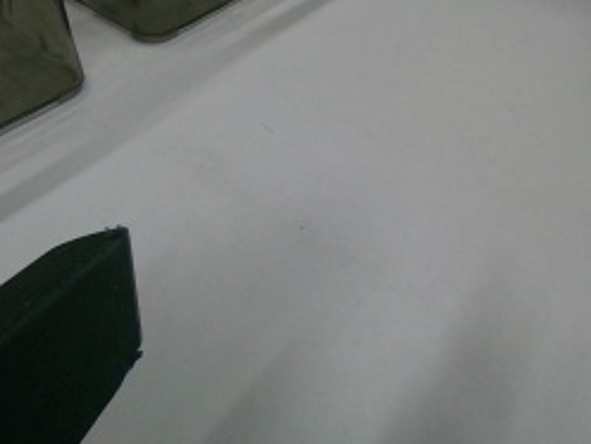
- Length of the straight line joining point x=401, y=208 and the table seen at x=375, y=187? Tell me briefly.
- The distance is about 1.2 cm.
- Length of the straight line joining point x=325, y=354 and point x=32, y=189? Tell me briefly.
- The distance is about 10.5 cm.
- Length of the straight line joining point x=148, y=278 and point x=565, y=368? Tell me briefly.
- The distance is about 12.2 cm.
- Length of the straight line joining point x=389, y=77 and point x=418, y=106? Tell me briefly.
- The distance is about 2.0 cm.
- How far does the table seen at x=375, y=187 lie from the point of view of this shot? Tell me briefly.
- It's roughly 17.8 cm from the lens.
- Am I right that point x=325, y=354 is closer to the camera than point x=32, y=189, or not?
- Yes.
